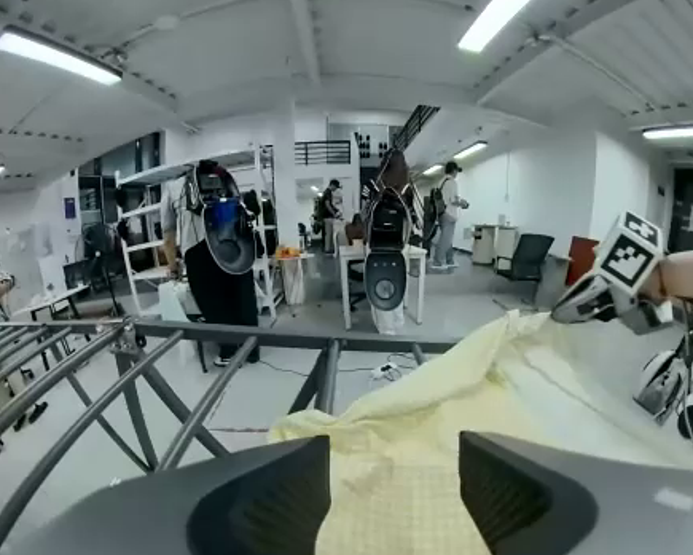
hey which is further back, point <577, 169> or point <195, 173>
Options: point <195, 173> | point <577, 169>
point <577, 169>
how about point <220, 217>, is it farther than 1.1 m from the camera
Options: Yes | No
Yes
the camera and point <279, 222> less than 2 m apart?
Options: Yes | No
No
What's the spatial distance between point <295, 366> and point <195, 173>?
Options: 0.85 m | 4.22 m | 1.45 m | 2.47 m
1.45 m
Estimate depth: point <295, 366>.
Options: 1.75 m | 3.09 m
1.75 m
